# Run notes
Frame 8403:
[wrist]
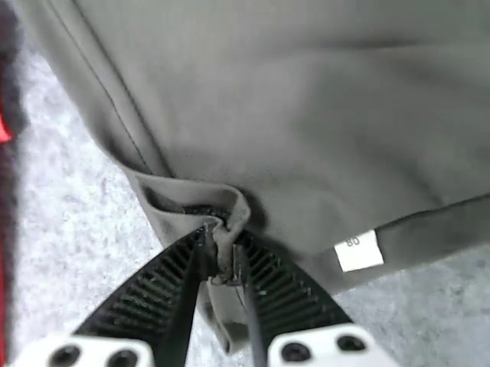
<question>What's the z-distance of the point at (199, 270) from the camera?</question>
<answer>0.131 m</answer>
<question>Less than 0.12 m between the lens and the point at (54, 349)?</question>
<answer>Yes</answer>
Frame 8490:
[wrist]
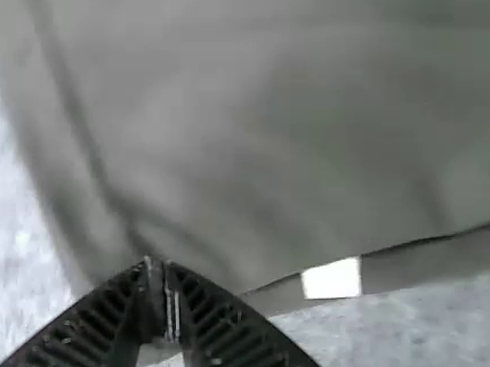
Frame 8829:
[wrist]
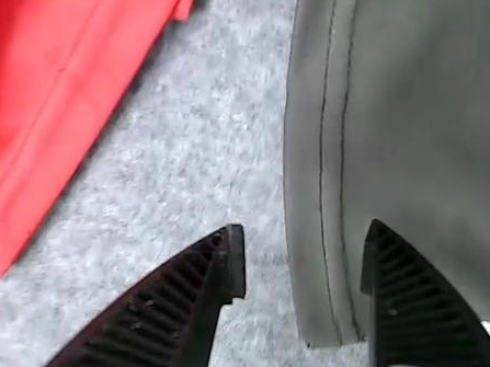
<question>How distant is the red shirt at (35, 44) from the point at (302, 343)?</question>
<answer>0.137 m</answer>
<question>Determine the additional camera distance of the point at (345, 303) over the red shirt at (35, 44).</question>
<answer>0.037 m</answer>
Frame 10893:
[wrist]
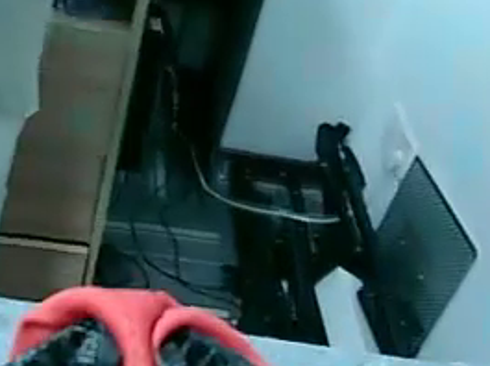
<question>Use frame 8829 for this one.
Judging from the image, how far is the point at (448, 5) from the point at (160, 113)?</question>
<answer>0.091 m</answer>
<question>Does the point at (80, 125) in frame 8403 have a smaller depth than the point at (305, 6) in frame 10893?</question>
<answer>Yes</answer>
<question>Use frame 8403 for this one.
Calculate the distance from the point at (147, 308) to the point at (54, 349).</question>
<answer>0.026 m</answer>
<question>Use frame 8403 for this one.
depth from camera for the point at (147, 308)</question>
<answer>0.100 m</answer>
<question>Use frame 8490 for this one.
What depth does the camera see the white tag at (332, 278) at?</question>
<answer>0.151 m</answer>
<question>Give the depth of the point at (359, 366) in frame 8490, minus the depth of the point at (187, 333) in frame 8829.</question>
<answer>0.068 m</answer>
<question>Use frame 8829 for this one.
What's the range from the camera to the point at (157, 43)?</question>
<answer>0.148 m</answer>
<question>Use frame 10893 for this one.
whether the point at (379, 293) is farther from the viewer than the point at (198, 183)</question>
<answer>No</answer>
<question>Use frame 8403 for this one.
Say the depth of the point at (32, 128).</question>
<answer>0.135 m</answer>
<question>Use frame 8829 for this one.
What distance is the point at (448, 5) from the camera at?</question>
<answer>0.140 m</answer>
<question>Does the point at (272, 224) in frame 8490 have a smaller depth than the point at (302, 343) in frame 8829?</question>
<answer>Yes</answer>
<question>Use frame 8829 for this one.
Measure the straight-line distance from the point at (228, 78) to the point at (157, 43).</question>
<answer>0.023 m</answer>
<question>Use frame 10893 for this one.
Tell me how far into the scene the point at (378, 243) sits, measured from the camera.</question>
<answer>1.397 m</answer>
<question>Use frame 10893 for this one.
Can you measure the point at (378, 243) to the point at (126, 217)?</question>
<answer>0.449 m</answer>
